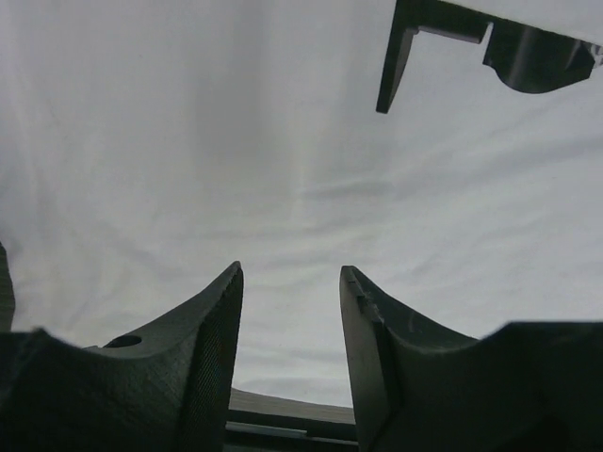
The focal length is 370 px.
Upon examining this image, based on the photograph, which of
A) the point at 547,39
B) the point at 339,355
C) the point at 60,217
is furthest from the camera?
the point at 339,355

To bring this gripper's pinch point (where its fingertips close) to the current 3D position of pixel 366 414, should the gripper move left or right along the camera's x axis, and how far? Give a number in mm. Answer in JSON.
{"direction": "right", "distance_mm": 21}

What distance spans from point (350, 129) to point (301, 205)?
49mm

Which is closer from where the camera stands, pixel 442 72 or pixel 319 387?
pixel 442 72

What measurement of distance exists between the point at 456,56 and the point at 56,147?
21.5cm

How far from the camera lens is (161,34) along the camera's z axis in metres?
0.177

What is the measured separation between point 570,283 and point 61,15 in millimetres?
310

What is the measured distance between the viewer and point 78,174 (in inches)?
8.18

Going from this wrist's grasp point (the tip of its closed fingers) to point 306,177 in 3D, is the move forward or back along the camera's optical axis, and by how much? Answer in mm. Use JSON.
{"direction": "forward", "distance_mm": 53}

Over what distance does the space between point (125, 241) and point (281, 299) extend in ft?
0.333

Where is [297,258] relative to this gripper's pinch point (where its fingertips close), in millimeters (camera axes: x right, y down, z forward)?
(0, 0, 73)

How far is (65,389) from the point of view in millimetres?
40

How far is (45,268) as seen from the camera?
0.769 ft

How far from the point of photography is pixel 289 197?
20.7 centimetres

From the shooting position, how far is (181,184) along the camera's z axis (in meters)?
0.207

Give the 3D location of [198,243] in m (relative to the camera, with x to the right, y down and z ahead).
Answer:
(-0.062, 0.009, 0.222)

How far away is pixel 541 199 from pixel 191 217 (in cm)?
19.6

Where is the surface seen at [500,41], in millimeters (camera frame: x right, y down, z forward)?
(92, -87, 170)

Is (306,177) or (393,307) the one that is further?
(306,177)

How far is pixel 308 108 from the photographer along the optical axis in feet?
0.615

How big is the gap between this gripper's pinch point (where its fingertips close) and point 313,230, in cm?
6.8

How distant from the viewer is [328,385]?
0.261m

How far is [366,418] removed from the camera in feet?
0.328

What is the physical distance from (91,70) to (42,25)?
0.028 metres

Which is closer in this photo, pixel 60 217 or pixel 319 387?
pixel 60 217

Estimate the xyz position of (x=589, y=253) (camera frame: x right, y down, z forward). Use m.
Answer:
(0.165, 0.015, 0.211)

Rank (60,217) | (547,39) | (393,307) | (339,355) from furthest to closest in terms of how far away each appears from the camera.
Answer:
(339,355)
(60,217)
(547,39)
(393,307)
